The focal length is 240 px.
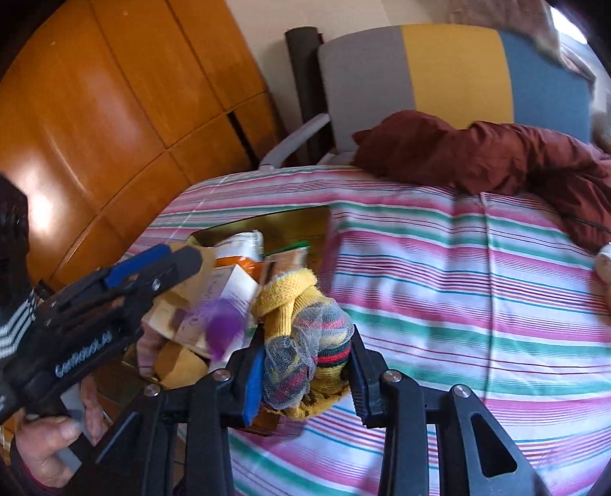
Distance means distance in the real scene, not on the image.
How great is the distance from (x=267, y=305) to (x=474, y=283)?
229mm

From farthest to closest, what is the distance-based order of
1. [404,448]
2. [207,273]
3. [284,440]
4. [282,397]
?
[207,273], [284,440], [282,397], [404,448]

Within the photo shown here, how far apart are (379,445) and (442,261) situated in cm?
20.9

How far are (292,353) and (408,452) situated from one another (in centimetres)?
5.8

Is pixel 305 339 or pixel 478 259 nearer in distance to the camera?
pixel 305 339

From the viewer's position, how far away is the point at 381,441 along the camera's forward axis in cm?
14.7

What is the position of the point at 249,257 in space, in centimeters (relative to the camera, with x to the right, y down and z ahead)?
(-6.6, 1.1, 27.6)

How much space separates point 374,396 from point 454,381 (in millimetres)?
161

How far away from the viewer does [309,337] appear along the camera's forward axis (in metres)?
0.091

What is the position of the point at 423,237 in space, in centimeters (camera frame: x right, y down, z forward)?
(15.0, -1.5, 27.8)

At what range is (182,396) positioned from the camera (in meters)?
0.064

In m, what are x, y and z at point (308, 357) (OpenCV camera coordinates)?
(0.001, 0.043, 0.087)

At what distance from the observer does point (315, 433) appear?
168 millimetres

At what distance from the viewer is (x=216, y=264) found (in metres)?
0.265

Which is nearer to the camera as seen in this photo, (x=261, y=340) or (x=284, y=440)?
(x=261, y=340)

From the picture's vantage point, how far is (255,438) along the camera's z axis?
181 millimetres

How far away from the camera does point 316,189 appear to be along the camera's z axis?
417mm

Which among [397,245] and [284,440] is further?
[397,245]

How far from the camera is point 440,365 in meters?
0.176

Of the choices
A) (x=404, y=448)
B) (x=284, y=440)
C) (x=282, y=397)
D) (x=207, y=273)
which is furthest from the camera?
(x=207, y=273)

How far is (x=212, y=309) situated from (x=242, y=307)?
31mm

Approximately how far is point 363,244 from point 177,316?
0.806 feet

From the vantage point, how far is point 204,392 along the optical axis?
6.3 cm
